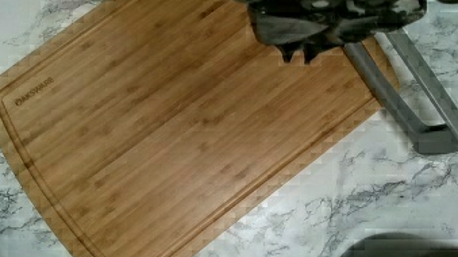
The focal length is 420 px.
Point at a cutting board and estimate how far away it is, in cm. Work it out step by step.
Location: (168, 125)
Edge pixels: (93, 10), (250, 208)
Span in the image = √((250 − 93)² + (208 − 10)²) = 253 px
Real span ≈ 29.3 cm
Depth = focal length × real span / span in the image = 420 × 29.3 / 253 = 48.6 cm
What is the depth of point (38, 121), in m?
0.47
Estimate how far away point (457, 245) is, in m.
0.47
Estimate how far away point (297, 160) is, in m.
0.47
